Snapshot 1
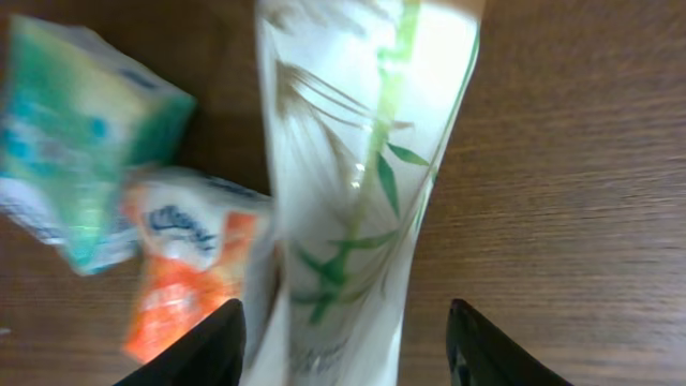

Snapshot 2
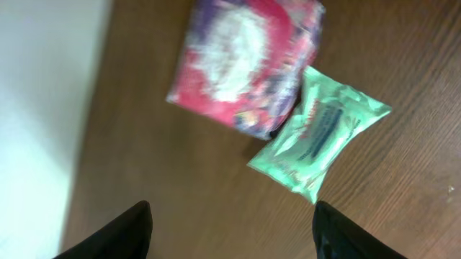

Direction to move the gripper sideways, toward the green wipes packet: right.
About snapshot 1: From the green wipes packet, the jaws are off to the right as seen in the photo.
